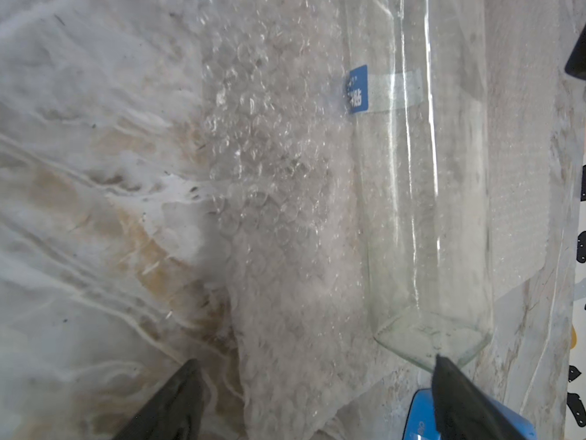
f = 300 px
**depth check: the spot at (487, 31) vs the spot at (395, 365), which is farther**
spot at (487, 31)

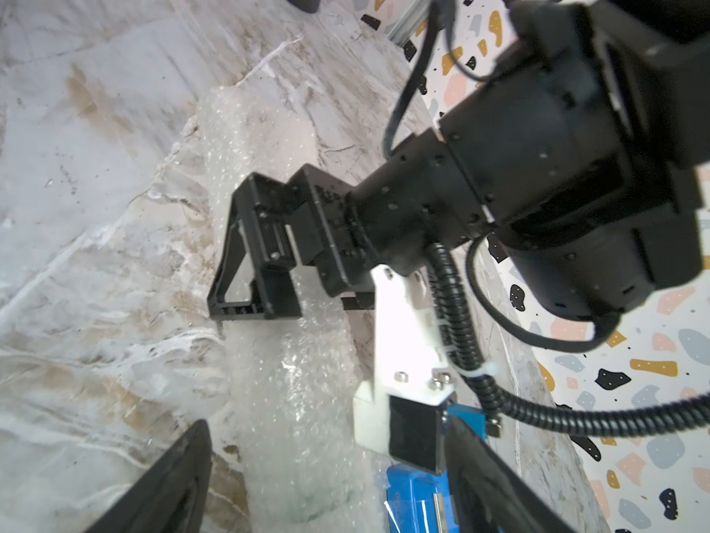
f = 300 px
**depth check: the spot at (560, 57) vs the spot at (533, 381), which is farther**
spot at (533, 381)

